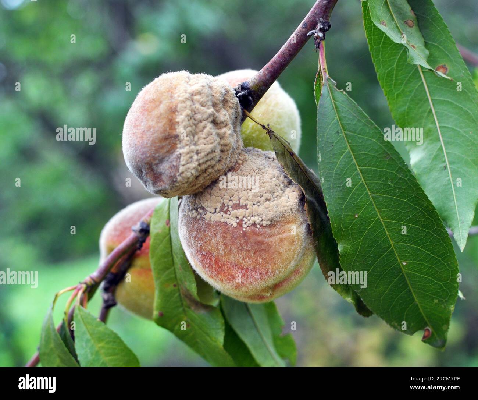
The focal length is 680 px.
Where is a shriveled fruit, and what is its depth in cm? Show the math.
Location: (249, 231)
Endpoints: (245, 149), (254, 301)
Size in the image = √((254 − 245)² + (301 − 149)²) = 152 px
Actual size ≈ 5.4 cm
Distance from the camera = focal length × actual size ÷ size in the image = 680 × 5.4 ÷ 152 = 24.2 cm
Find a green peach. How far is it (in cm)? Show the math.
Location: (140, 263)
Endpoints: (126, 206), (138, 315)
Size in the image = √((138 − 126)² + (315 − 206)²) = 110 px
Actual size ≈ 5.4 cm
Distance from the camera = focal length × actual size ÷ size in the image = 680 × 5.4 ÷ 110 = 33.4 cm
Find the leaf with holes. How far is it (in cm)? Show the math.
Location: (384, 222)
Endpoints: (324, 82), (439, 346)
Size in the image = √((439 − 324)² + (346 − 82)²) = 288 px
Actual size ≈ 10.2 cm
Distance from the camera = focal length × actual size ÷ size in the image = 680 × 10.2 ÷ 288 = 24.1 cm
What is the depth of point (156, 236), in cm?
28.4
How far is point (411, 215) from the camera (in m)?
0.238
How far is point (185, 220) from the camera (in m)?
0.250
